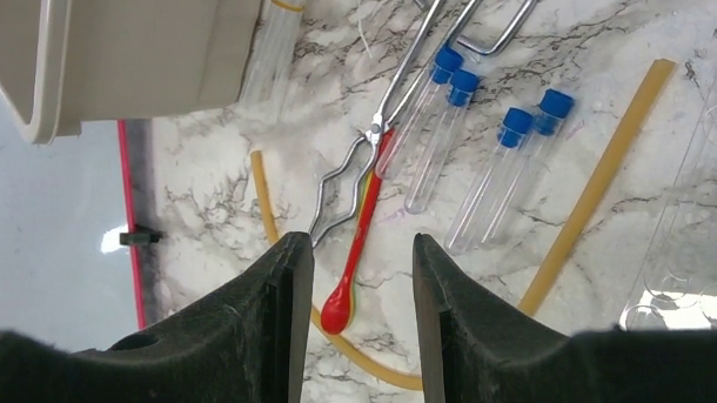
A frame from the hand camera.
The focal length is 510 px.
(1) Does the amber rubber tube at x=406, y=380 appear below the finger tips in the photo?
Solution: Yes.
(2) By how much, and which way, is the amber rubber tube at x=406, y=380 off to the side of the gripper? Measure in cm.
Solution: Right 2.2cm.
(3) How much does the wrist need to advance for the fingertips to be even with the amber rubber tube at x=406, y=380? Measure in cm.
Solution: 2.5cm.
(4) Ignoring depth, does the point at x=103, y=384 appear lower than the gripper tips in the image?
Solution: Yes.
